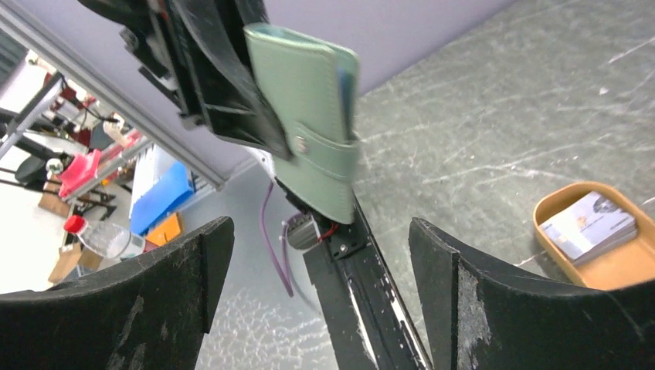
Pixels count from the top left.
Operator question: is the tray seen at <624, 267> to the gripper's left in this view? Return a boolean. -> false
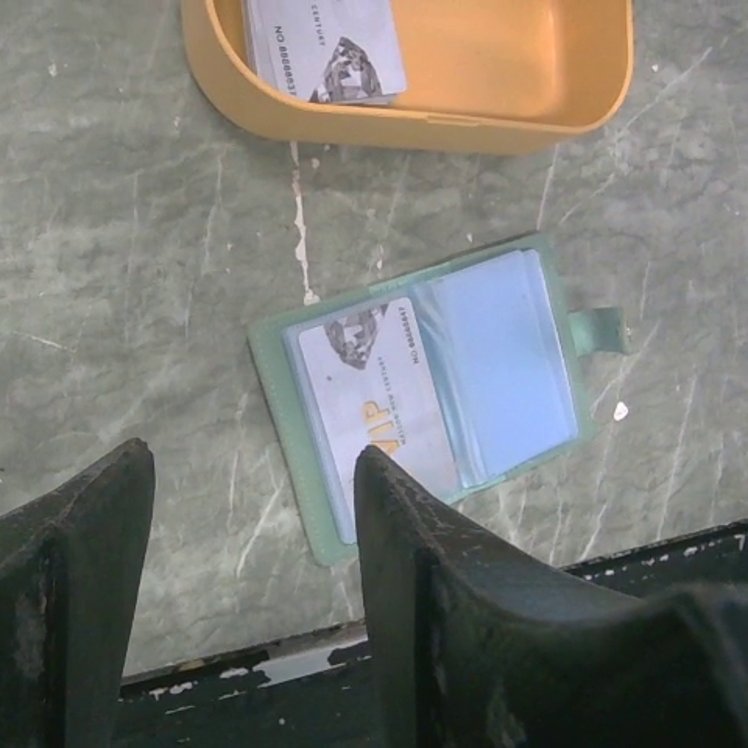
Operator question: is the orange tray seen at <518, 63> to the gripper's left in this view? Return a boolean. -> false
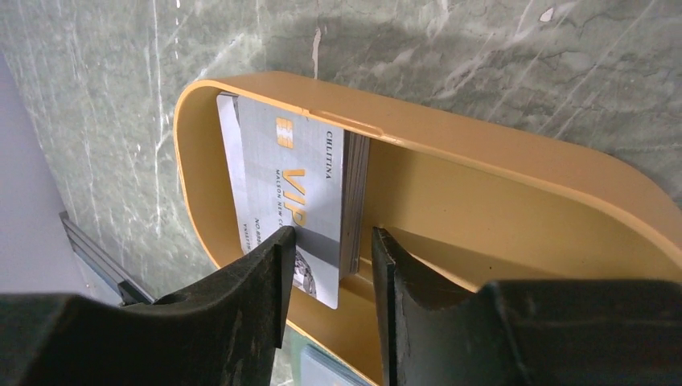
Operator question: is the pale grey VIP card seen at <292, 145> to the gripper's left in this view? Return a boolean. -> true
